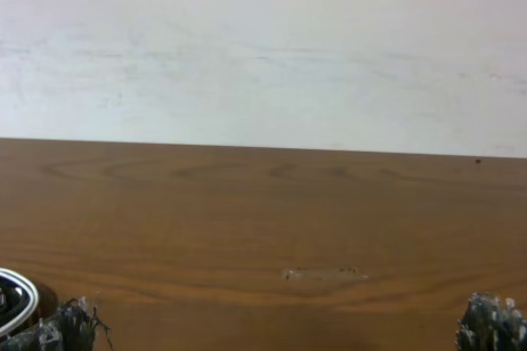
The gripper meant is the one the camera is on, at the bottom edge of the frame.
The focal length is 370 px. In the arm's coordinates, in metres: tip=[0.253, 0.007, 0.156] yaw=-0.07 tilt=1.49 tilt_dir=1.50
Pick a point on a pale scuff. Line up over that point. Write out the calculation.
Pale scuff: pixel (324, 274)
Going straight down, the gripper lands: below the picture
Offset right in the picture ≈ 0.057 m
Offset up in the picture ≈ 0.218 m
Picture right, in the arm's axes = (cos(yaw), sin(yaw)) = (cos(-0.07), sin(-0.07)) = (0.998, -0.070)
Picture up, in the arm's axes = (-sin(yaw), cos(yaw)) = (0.070, 0.998)
Move = offset right · picture right + offset up · picture up = 0.057 · (0.998, -0.070) + 0.218 · (0.070, 0.998) = (0.072, 0.214) m
New position = tip + move = (0.253, 0.007) + (0.072, 0.214) = (0.325, 0.221) m
Length of the move = √(0.072² + 0.214²) = 0.226 m
Lined up before moving (within 0.02 m)? 0.226 ≥ 0.02, so no
